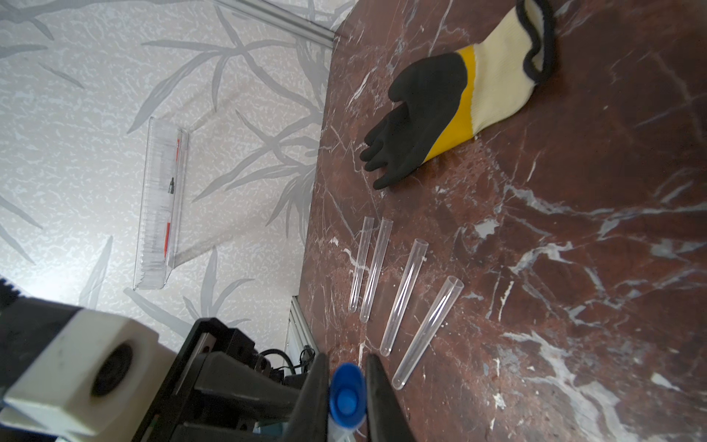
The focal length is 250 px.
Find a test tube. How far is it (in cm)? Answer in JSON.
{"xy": [421, 244], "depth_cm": 27.7}
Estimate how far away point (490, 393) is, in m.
0.196
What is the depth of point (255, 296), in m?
0.766
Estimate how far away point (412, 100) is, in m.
0.289
